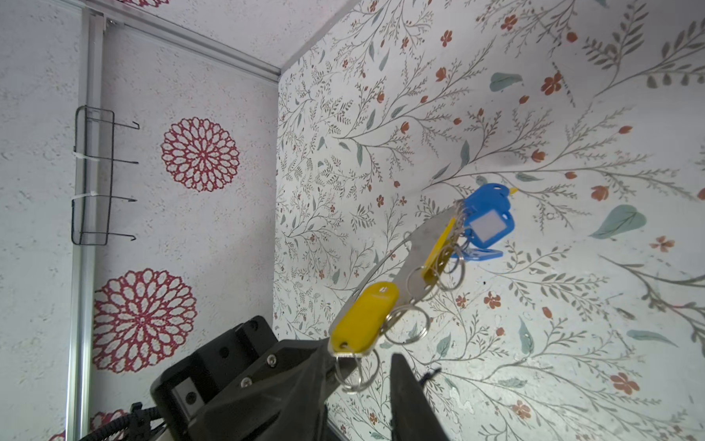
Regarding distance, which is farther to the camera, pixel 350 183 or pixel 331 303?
pixel 331 303

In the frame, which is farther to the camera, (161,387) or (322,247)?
(322,247)

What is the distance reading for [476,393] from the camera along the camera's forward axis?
0.28 meters

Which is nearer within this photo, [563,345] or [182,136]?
[563,345]

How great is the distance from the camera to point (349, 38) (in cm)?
47.3

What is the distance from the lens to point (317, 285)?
54.0 cm

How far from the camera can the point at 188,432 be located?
14.3cm

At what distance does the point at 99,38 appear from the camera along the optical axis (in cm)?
52.6

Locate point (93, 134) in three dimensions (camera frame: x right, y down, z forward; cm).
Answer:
(-50.1, -15.5, 52.0)

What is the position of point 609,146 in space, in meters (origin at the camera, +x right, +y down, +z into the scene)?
(0.206, -0.055, 0.206)

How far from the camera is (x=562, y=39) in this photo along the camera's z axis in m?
0.23

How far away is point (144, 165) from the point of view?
591 millimetres

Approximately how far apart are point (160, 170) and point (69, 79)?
0.20 meters

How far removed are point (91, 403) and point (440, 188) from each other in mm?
773

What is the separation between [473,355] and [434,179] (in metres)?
0.19

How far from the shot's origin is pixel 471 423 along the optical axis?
0.29 meters

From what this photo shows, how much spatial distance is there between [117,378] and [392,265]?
0.64 metres
